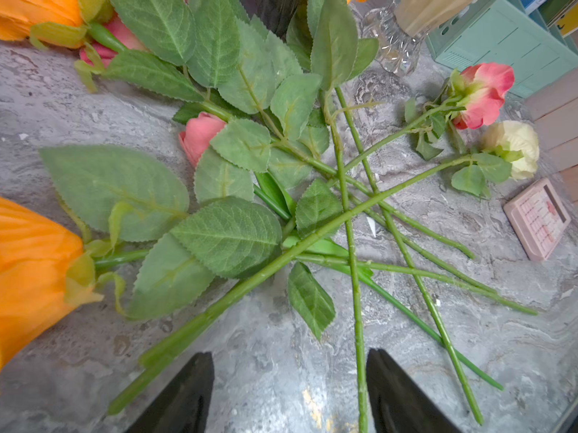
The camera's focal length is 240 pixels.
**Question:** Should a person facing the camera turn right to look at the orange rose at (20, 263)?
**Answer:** yes

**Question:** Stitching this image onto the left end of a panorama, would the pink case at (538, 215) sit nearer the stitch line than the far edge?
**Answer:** yes

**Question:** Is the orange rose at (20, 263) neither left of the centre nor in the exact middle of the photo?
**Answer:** no

